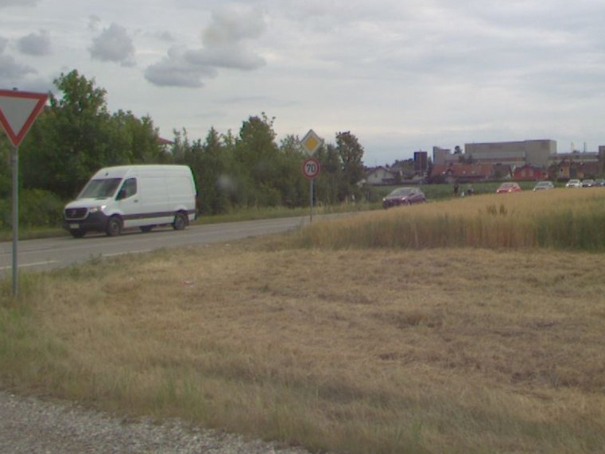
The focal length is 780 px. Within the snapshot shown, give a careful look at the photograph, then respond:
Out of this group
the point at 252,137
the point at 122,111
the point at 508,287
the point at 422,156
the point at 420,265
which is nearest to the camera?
the point at 508,287

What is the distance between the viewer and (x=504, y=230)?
17.4m

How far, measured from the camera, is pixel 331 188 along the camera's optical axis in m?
66.4

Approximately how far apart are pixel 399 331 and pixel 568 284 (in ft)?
14.1

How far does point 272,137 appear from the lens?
5966 centimetres

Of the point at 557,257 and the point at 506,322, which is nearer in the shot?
the point at 506,322

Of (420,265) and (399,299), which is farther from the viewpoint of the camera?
(420,265)

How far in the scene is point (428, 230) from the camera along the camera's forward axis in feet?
59.6

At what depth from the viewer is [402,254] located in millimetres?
16853

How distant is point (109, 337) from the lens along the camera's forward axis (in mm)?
8577

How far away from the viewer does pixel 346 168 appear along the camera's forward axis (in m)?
72.3

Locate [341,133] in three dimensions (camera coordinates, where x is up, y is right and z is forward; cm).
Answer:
(847, 385, 7390)

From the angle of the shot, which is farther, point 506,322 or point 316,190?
point 316,190

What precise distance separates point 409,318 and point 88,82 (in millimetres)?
38823

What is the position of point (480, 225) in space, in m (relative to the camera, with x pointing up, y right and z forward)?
(0.03, 4.21, 17.99)

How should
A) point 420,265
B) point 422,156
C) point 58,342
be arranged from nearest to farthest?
point 58,342, point 420,265, point 422,156

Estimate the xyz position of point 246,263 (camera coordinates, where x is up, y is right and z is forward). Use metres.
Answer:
(-0.67, -1.03, 15.18)

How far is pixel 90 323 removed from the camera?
949 cm

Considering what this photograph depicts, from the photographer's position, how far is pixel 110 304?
11.1m

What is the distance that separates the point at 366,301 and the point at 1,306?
4.60m

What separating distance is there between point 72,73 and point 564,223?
1342 inches

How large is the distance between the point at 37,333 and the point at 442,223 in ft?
36.6

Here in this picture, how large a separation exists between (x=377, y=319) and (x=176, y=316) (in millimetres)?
2463
